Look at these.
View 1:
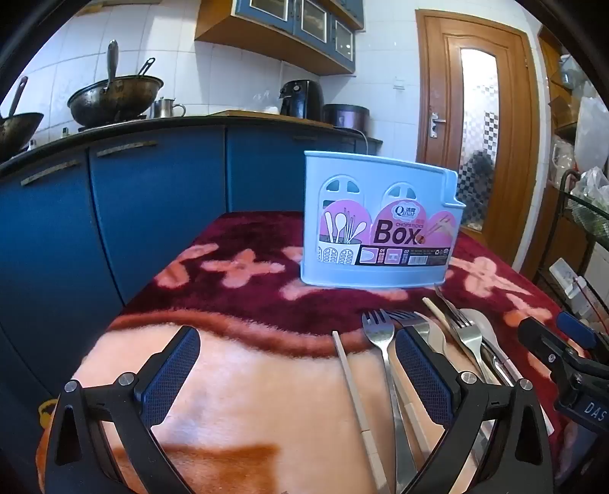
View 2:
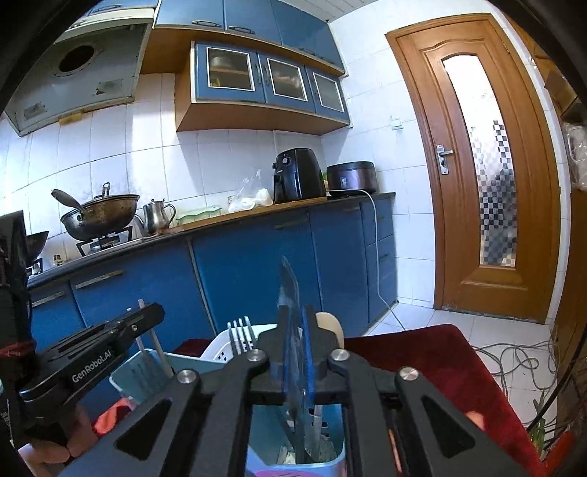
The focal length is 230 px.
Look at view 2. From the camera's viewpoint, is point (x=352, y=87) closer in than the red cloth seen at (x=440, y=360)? no
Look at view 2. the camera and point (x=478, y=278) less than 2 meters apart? yes
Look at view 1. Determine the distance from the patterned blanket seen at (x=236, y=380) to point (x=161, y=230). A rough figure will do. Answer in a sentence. As the crow flies, the patterned blanket seen at (x=236, y=380) to point (x=161, y=230) is 0.51 meters.
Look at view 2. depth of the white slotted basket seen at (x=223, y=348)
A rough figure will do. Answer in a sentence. The white slotted basket seen at (x=223, y=348) sits 0.28 meters from the camera.
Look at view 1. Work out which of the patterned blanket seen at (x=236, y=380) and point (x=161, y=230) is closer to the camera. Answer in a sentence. Of the patterned blanket seen at (x=236, y=380) and point (x=161, y=230), the shallower in depth is the patterned blanket seen at (x=236, y=380).
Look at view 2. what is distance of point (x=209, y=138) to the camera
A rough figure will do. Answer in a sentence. The distance between the lens and point (x=209, y=138) is 1.06 meters.
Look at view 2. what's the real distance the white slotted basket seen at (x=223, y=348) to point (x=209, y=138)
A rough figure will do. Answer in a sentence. The vector from the white slotted basket seen at (x=223, y=348) to point (x=209, y=138) has a length of 1.16 meters.
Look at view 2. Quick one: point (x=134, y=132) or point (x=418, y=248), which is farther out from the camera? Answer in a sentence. Between point (x=418, y=248) and point (x=134, y=132), the more distant from the lens is point (x=418, y=248).
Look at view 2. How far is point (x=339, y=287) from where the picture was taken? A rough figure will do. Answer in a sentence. Seen from the camera, point (x=339, y=287) lies at a depth of 1.03 meters.
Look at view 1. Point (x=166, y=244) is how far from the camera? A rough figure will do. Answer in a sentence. The estimated depth of point (x=166, y=244) from the camera is 0.54 meters.
